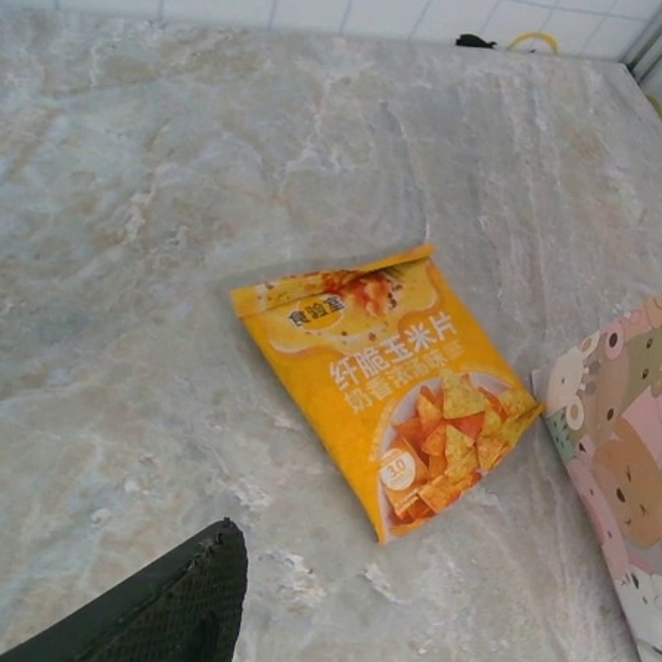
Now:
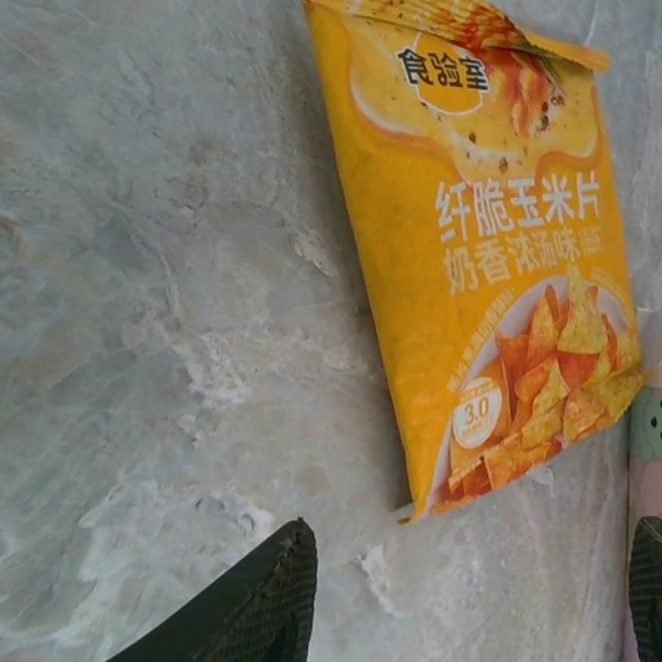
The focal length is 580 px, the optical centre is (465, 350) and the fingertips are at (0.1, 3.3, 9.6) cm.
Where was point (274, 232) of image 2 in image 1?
[262, 420]
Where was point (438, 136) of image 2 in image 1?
[322, 342]
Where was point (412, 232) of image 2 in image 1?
[322, 392]
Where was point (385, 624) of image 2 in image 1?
[393, 608]
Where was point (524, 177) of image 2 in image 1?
[390, 336]
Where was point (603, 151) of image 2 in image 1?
[446, 296]
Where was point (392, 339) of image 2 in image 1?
[331, 448]
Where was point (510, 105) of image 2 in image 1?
[364, 306]
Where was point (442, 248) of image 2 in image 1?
[342, 393]
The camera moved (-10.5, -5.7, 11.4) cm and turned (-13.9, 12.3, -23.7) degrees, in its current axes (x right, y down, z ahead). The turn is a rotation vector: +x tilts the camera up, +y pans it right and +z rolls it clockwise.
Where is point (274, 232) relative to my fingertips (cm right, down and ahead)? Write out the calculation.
Match in image 1: (262, 420)
Lens distortion: small
Without the rotation = (262, 420) rotated by (13.9, -12.3, 23.7) degrees = (124, 155)
Parallax in x = 124 - 274 = -150 px
Pixels from centre = 124 - 465 = -341 px
Depth = (focal length * move right - pixels from centre * move ahead) / parallax = (580 * (-10.5) - (-341) * 11.4) / (-150) = (-6090 - (-3887.4)) / (-150) = -2202.6 / (-150) = 14.7 cm
Right of the camera = (x - centre x) * depth / focal length = (274 - 465) * 14.7 / 580 = -4.8 cm
Down from the camera = (y - centre y) * depth / focal length = (232 - 350) * 14.7 / 580 = -3.0 cm
From the fingertips = (right, down, depth) - fingertips = (-4.8, -3.0, 14.7) - (0.1, 3.3, 9.6) = (-4.9, -6.3, 5.1) cm
Is that point where the fingertips would close? no
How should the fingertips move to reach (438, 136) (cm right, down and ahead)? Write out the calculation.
Match in image 1: (322, 342)
Lens distortion: small
Without the rotation = (322, 342) rotated by (13.9, -12.3, 23.7) degrees = (222, 102)
Parallax in x = 222 - 438 = -216 px
Pixels from centre = 222 - 465 = -243 px
Depth = (focal length * move right - pixels from centre * move ahead) / parallax = (580 * (-10.5) - (-243) * 11.4) / (-216) = (-6090 - (-2770.2)) / (-216) = -3319.8 / (-216) = 15.4 cm
Right of the camera = (x - centre x) * depth / focal length = (438 - 465) * 15.4 / 580 = -0.7 cm
Down from the camera = (y - centre y) * depth / focal length = (136 - 350) * 15.4 / 580 = -5.7 cm
From the fingertips = (right, down, depth) - fingertips = (-0.7, -5.7, 15.4) - (0.1, 3.3, 9.6) = (-0.8, -9.0, 5.8) cm
Is that point where the fingertips would close? no
